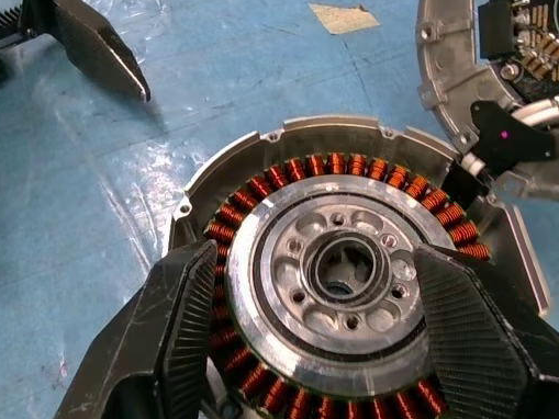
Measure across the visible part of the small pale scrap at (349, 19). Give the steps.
Physical span ≈ 2.8 cm
Endpoints: (317, 18), (376, 20)
Apparent span = sqrt((376 - 317)^2 + (20 - 18)^2) = 59 px
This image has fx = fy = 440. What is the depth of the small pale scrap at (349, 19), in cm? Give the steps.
Distance = focal length * physical span / apparent span = 440 * 2.8 / 59 = 20.9 cm
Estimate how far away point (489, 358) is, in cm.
7.0
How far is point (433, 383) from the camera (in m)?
0.097
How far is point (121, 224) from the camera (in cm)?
15.8
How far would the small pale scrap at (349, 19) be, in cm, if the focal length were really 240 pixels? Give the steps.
Distance = focal length * physical span / apparent span = 240 * 2.8 / 59 = 11.4 cm
